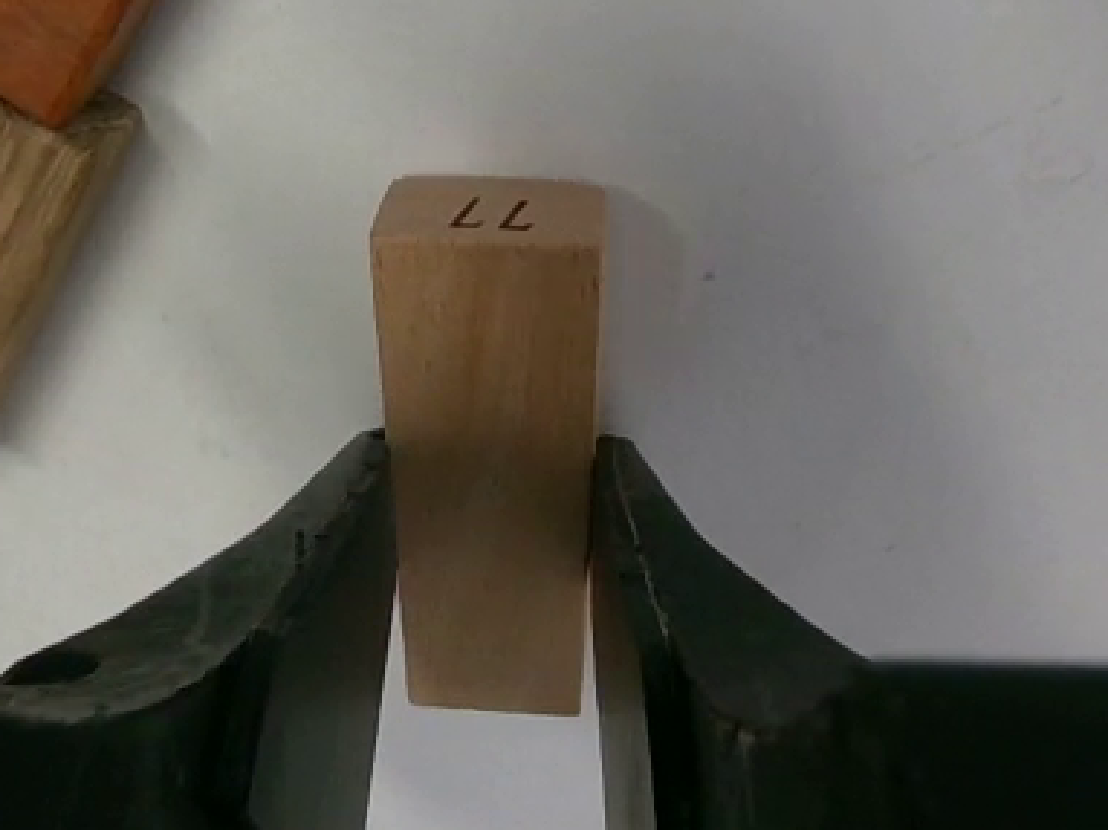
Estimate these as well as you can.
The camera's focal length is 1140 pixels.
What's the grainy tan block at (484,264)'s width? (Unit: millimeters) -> 24 millimeters
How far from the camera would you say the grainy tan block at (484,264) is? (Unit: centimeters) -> 12.1 centimeters
